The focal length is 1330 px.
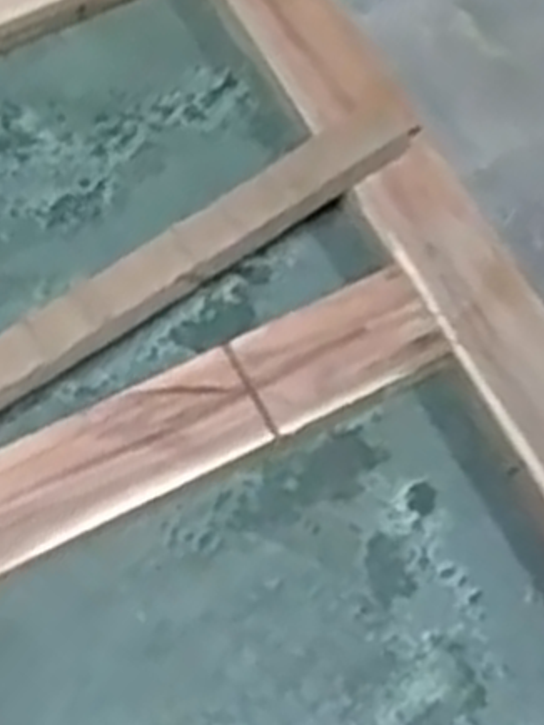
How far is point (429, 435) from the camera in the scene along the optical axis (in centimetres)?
64.2

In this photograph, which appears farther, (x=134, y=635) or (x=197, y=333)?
(x=197, y=333)

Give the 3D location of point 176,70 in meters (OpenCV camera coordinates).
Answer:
(-0.052, -0.158, 0.717)

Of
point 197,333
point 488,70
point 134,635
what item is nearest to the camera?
point 134,635

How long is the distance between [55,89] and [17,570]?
0.861 ft

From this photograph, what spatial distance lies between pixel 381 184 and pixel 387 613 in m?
0.210

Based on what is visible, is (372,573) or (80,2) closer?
(372,573)

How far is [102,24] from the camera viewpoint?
72.0 centimetres

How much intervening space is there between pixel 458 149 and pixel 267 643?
0.981ft

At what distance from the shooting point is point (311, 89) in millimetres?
688

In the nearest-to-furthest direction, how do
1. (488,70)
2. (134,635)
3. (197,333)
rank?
(134,635)
(197,333)
(488,70)

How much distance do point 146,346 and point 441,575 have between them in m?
0.176

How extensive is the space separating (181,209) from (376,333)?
0.393 ft

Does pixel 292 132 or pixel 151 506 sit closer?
pixel 151 506

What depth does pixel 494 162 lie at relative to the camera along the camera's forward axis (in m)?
0.737

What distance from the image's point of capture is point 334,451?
2.086ft

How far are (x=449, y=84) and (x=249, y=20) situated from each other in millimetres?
120

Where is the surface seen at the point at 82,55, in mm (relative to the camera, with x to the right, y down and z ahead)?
(-103, -166, 711)

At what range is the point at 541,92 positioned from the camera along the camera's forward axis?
0.748 meters

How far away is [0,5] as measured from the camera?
694mm

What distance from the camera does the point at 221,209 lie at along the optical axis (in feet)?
2.060

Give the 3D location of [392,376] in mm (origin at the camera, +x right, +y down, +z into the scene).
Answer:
(56, 7, 631)

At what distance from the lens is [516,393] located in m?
0.625
